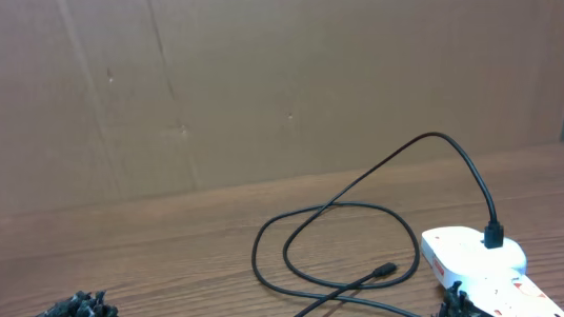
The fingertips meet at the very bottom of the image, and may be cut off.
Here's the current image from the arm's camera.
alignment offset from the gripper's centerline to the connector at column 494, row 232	Right: 0.183m; down: 0.080m
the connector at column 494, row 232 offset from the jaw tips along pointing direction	0.170m
